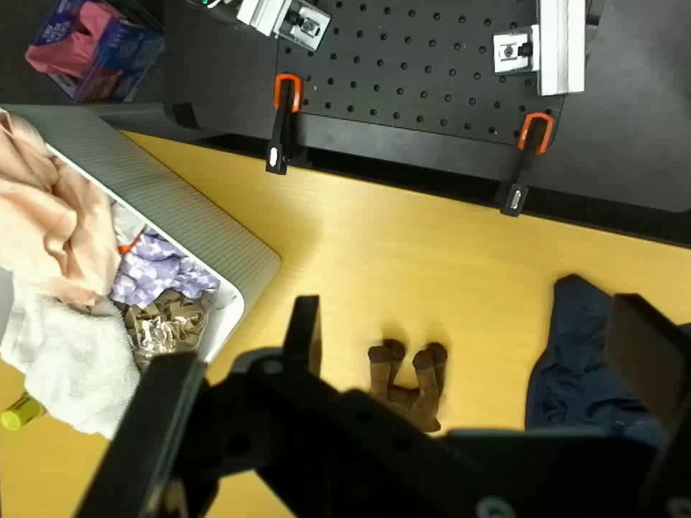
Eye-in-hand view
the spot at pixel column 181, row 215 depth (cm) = 65.3
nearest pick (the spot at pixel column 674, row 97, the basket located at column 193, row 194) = spot at pixel column 674, row 97
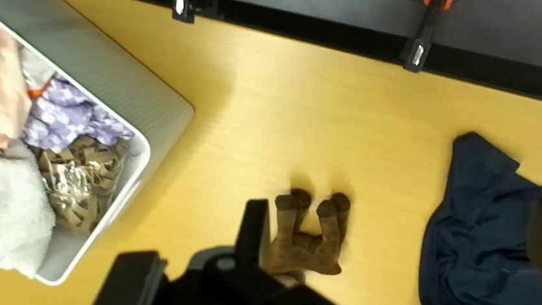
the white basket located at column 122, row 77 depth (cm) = 63.1
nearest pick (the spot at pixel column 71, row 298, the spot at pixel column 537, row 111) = spot at pixel column 537, row 111
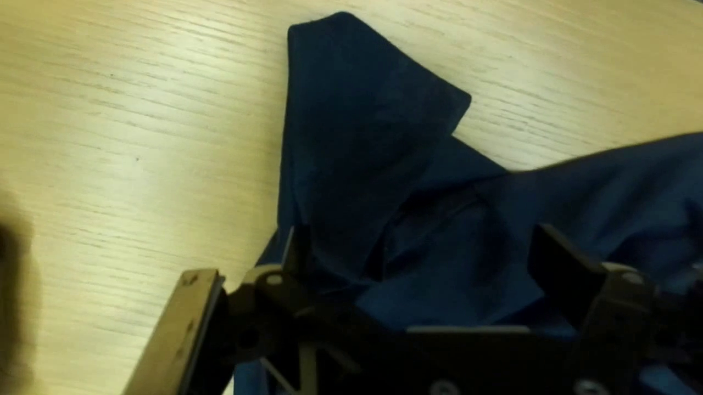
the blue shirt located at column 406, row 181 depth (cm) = 21.1
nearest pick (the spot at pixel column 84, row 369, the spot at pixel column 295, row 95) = spot at pixel column 295, row 95
